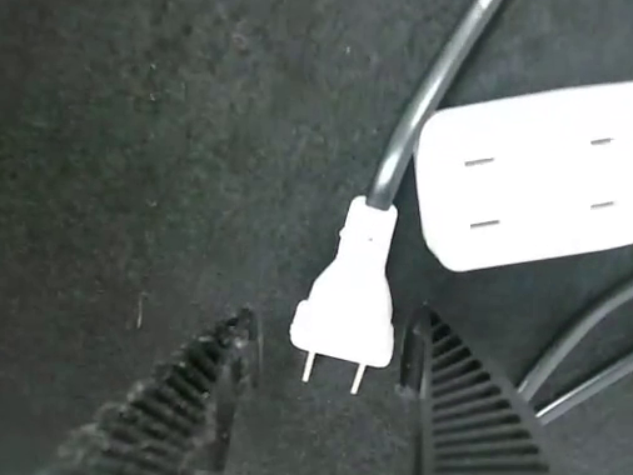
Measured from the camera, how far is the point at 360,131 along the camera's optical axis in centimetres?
11.6

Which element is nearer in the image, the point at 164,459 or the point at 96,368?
the point at 164,459

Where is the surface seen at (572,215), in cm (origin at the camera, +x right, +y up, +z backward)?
(4.6, 0.4, -10.2)

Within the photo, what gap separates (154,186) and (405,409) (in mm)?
85

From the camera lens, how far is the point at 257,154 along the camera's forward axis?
11.9 cm

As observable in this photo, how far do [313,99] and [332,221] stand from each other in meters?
0.027

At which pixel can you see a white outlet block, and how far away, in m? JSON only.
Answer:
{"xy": [561, 171], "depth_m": 0.100}

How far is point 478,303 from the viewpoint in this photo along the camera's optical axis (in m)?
0.133

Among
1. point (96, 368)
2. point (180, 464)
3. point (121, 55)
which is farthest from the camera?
point (96, 368)

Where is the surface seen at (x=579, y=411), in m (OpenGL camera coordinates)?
(0.069, -0.046, -0.146)

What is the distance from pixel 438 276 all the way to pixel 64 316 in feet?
0.298

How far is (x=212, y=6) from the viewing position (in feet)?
0.353

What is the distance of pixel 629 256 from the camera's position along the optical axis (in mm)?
127

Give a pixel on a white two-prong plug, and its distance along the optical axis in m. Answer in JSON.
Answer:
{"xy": [347, 303], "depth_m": 0.124}

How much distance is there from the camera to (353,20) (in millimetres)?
107

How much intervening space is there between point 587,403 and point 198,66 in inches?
4.93

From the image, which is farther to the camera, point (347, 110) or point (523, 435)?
point (347, 110)

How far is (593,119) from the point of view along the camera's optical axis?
9.7 centimetres

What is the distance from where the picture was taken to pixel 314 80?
0.368ft
